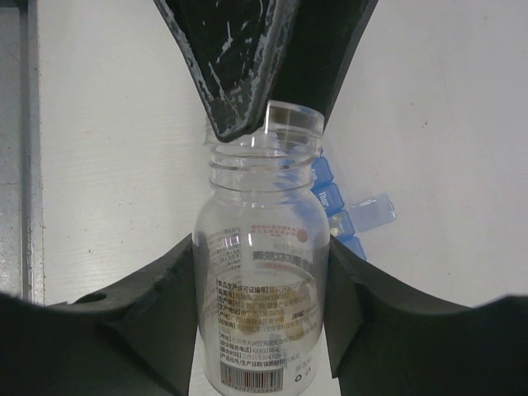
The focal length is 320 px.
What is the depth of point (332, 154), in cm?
34.6
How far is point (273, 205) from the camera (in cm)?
10.6
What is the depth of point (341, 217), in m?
0.31
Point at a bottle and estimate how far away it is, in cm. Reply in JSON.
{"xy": [261, 235], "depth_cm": 10.4}
